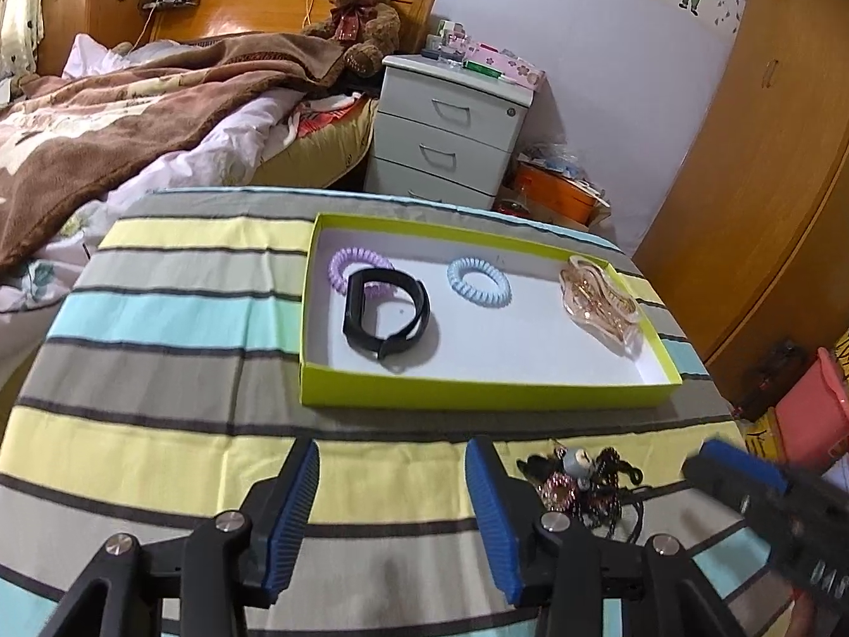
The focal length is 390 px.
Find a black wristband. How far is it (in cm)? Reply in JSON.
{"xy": [359, 337], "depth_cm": 22.8}
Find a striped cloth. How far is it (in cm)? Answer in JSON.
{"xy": [159, 400], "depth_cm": 18.9}
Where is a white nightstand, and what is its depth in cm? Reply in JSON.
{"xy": [446, 125], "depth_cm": 91.4}
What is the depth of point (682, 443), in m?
0.242
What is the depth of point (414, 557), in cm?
16.5
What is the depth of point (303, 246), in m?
0.302
